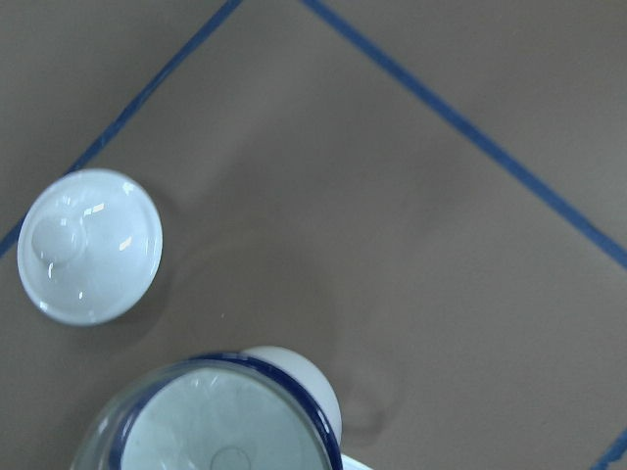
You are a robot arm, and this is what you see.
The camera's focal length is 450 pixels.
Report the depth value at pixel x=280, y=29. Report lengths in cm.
It's roughly 33.2cm from the lens.
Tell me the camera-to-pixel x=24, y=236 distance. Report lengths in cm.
I'd say 32.2cm.
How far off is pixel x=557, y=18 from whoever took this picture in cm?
Close to 30.3cm.
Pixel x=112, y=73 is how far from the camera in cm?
About 34.7cm.
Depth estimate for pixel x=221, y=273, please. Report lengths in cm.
31.1cm or so.
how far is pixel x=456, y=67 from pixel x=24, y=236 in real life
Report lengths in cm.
~32.4cm
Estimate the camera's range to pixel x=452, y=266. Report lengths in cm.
Pixel x=452, y=266 sits about 29.0cm away.
